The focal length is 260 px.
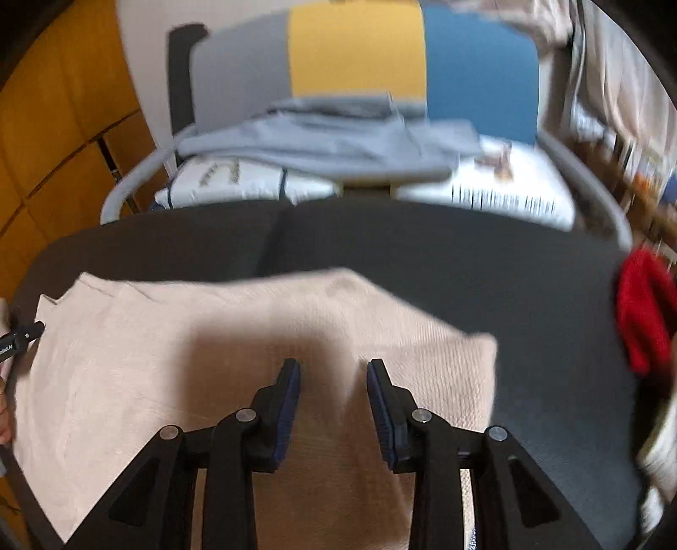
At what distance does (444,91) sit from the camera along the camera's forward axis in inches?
18.81

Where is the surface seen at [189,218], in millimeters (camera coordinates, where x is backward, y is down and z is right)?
(-261, -89, -168)

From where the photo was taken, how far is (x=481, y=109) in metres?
0.482

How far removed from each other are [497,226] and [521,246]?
3.3cm

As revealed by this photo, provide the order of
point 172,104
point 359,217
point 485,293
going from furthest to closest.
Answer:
point 172,104 → point 359,217 → point 485,293

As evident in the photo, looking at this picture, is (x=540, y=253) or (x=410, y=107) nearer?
(x=540, y=253)

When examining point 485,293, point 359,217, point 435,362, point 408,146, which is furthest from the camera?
point 408,146

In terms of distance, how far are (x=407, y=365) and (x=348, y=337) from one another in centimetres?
3.5

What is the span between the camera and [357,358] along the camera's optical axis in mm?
132

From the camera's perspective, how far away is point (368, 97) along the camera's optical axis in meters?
0.459

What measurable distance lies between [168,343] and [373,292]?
0.142 m

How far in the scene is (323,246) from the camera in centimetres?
21.1

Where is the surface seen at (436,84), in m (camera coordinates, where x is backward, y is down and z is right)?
(-0.470, -0.546, 0.268)

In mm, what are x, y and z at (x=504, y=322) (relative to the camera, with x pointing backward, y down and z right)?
(-157, 20, 122)

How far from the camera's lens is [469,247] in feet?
0.654

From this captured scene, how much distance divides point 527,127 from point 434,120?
30.1cm

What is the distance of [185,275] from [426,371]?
0.684 ft

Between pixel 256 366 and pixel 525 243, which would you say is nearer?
pixel 256 366

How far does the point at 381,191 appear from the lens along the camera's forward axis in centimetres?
47.4

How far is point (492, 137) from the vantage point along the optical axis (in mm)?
522

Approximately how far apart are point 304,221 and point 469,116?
63.0 centimetres

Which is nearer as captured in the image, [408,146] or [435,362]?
[435,362]

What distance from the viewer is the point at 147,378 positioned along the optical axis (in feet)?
0.445
